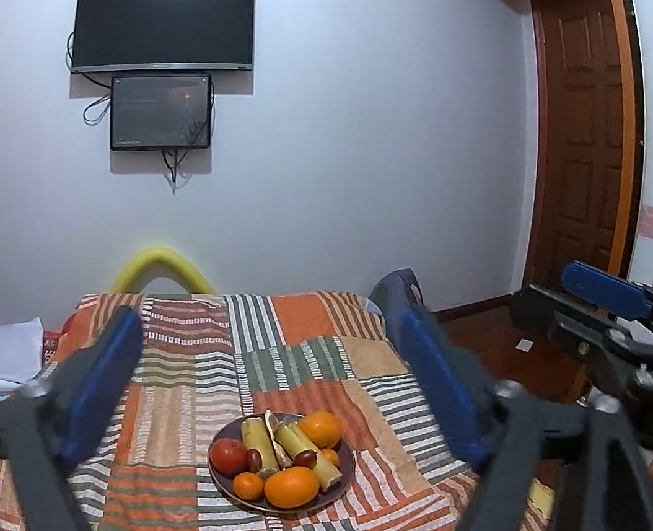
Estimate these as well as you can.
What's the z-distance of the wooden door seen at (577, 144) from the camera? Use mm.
1732 mm

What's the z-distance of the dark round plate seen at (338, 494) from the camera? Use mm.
418 mm

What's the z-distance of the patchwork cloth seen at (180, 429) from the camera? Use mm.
502 mm

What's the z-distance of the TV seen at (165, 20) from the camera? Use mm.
1129 mm

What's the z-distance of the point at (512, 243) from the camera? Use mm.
2259 mm

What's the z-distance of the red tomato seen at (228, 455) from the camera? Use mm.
425 mm

